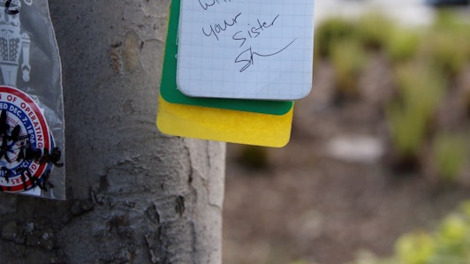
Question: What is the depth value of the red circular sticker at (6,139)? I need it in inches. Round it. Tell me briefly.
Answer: Along the camera's viewing axis, the red circular sticker at (6,139) is 25 inches out.

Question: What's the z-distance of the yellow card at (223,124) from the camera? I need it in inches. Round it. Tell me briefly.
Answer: Along the camera's viewing axis, the yellow card at (223,124) is 25 inches out.

